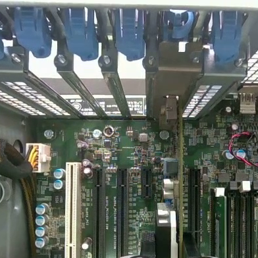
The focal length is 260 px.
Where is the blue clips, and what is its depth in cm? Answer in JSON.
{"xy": [78, 29], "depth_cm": 10.2}
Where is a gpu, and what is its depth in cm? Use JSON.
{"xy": [168, 230], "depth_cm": 14.4}
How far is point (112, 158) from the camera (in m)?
0.23
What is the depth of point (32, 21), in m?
0.10
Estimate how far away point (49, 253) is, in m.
0.22
